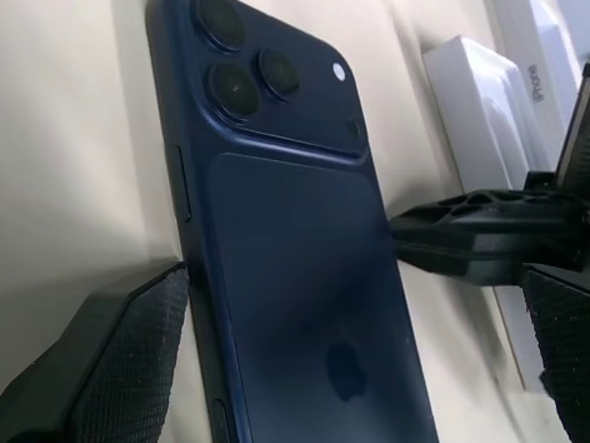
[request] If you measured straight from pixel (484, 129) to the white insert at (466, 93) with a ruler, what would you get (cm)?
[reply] 2.0
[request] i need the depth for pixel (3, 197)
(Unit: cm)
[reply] 8.6
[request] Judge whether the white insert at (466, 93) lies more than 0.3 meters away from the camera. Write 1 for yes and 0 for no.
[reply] 0
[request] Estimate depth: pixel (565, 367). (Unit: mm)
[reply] 83
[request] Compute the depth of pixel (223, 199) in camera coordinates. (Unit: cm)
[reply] 10.7
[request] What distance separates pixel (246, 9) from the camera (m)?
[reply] 0.132
